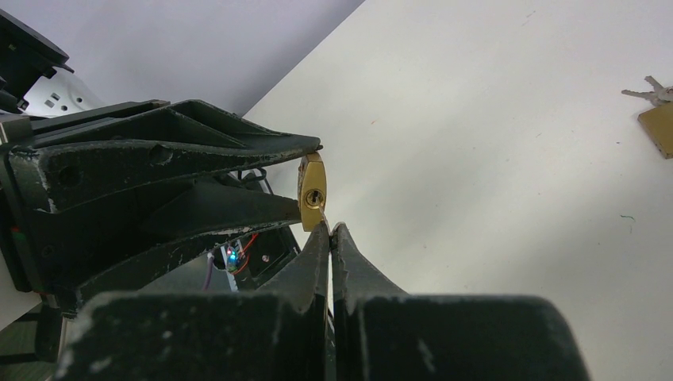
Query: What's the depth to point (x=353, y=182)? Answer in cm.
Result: 50.6
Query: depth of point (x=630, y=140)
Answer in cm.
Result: 34.1
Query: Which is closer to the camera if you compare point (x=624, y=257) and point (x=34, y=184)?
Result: point (x=34, y=184)
